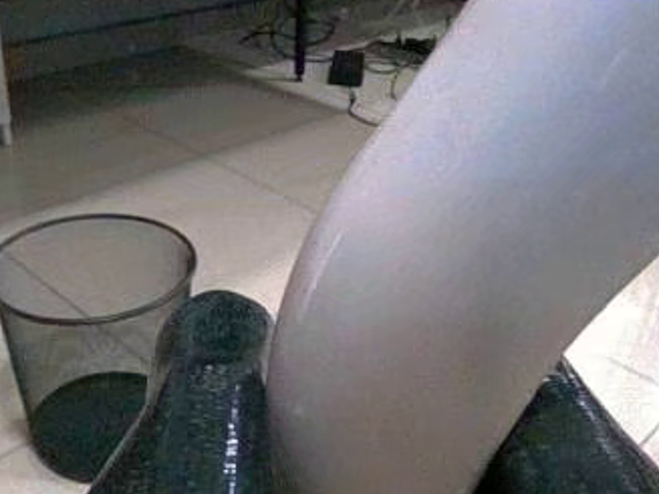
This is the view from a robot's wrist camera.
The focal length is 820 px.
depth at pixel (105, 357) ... 81.0 cm
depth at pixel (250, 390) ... 7.0 cm
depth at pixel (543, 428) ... 6.3 cm
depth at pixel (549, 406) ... 6.6 cm
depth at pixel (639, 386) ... 113.7 cm
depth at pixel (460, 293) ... 5.9 cm
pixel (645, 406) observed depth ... 110.4 cm
